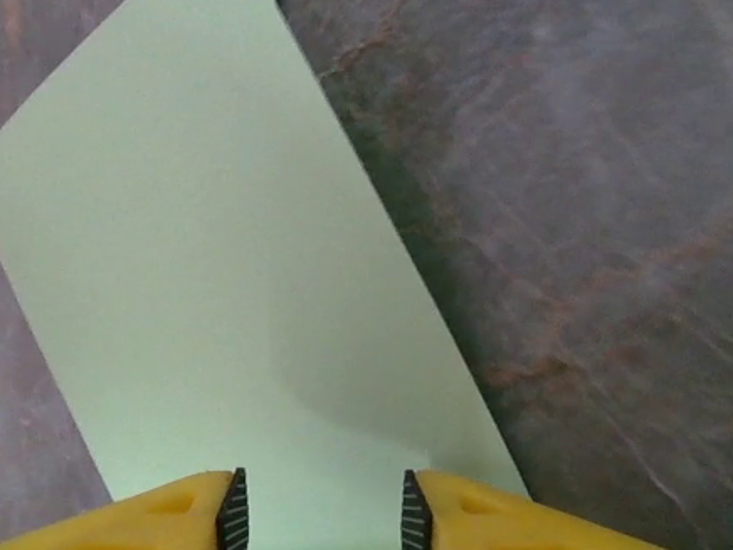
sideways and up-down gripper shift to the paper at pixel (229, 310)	Left: 18 millimetres, then up: 9 millimetres.
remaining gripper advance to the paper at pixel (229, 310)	38 millimetres.
